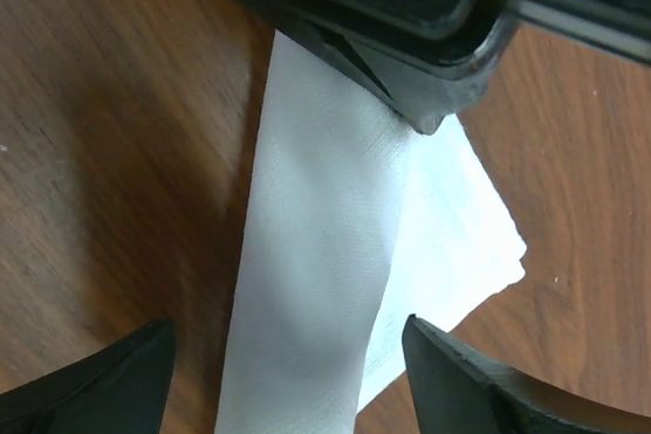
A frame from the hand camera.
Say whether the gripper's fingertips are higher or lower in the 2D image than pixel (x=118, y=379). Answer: higher
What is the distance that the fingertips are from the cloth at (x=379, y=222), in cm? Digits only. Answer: 4.7
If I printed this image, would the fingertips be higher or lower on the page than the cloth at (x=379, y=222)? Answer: lower
